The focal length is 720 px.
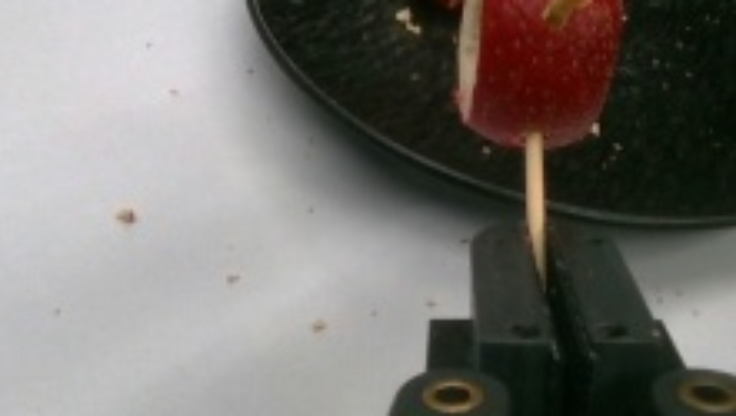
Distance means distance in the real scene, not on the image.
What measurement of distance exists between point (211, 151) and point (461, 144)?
0.068 m

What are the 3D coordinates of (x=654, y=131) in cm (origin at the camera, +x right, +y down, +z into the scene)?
(8.4, -2.3, 20.4)

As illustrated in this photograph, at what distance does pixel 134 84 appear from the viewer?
0.217 m

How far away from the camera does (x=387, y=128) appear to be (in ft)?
0.593

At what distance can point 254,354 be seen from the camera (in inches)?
6.31

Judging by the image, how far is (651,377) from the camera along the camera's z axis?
0.072 meters

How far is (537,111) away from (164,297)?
105 mm

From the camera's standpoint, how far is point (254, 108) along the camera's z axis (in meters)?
0.215

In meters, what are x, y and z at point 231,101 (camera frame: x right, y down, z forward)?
(-0.038, -0.030, 0.215)

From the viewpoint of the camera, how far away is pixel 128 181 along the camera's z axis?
0.631 feet

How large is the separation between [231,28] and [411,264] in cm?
10.7

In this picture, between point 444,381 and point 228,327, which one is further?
point 228,327

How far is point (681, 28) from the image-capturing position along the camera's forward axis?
245mm

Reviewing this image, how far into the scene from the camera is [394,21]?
229 millimetres

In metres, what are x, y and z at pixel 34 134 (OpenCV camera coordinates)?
(-0.086, -0.019, 0.202)

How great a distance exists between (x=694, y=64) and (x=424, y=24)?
0.091 meters

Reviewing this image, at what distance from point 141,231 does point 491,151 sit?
0.088 metres

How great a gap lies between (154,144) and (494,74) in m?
0.129

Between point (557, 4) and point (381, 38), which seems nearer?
point (557, 4)

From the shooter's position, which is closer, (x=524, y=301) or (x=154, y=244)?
(x=524, y=301)

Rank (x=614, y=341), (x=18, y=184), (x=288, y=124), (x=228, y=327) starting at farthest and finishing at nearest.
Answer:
(x=288, y=124), (x=18, y=184), (x=228, y=327), (x=614, y=341)

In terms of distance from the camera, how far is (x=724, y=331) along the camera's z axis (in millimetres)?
171

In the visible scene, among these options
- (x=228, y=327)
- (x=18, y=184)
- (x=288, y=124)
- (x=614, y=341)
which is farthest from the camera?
(x=288, y=124)
